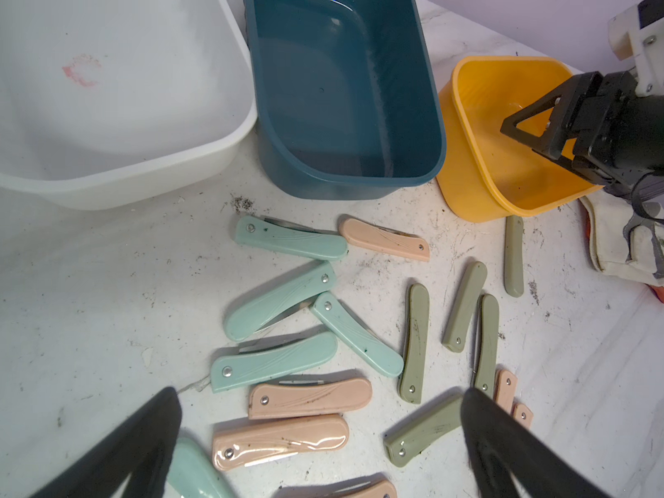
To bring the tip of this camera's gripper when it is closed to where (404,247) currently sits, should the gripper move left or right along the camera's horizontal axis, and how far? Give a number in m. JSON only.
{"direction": "right", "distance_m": 0.073}

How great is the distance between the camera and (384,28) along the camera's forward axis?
29.8 centimetres

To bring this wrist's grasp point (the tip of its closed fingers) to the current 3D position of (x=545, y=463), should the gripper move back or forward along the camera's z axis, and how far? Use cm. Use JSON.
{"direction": "back", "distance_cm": 3.0}

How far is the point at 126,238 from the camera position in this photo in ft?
0.63

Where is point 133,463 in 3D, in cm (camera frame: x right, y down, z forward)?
(-5.1, 5.2, 7.1)

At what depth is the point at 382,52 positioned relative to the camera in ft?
0.99

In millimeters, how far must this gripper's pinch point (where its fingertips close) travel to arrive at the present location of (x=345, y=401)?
140

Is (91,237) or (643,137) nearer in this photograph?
(91,237)

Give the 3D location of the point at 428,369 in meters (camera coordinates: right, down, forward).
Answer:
(0.091, 0.107, 0.270)

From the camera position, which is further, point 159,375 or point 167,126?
point 167,126

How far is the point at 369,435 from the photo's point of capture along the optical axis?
0.762ft

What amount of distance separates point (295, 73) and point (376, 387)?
287 mm

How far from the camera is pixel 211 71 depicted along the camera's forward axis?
243 millimetres

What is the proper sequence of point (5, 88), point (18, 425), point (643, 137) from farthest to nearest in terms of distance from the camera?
point (643, 137) → point (5, 88) → point (18, 425)

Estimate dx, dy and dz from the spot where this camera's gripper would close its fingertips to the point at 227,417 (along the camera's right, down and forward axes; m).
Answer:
(-0.071, 0.061, 0.099)

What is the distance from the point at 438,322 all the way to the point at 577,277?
0.26 meters

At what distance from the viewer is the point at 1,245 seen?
0.545 ft

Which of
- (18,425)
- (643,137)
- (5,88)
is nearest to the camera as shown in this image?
(18,425)

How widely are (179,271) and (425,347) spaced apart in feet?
0.72

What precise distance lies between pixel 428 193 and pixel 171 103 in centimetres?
26.3

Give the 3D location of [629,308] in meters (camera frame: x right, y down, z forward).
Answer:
(0.440, 0.082, 0.427)

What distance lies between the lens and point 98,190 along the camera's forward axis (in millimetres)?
145

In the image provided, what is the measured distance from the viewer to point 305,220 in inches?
9.85

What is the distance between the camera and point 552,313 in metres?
0.36

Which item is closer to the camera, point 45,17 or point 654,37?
point 45,17

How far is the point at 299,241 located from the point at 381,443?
171 mm

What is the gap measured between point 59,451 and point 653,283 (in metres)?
0.69
